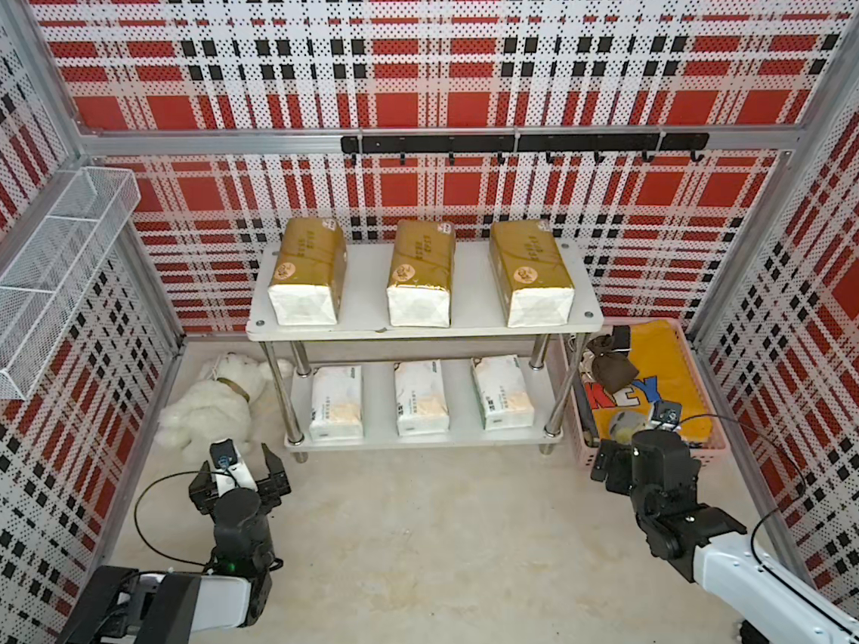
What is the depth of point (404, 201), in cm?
103.4
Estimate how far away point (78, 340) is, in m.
0.938
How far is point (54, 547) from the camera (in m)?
0.865
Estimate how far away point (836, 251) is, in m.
0.879
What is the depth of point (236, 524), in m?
0.675
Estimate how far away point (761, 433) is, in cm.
107.2
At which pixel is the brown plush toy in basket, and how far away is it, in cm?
(613, 370), 104.4 cm
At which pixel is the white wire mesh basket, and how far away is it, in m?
(17, 322), 0.729 m
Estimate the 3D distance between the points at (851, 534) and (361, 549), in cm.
77.1
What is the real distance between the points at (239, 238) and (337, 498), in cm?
54.8
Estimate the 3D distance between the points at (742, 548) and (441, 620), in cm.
45.8
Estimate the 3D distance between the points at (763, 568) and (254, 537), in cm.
56.9
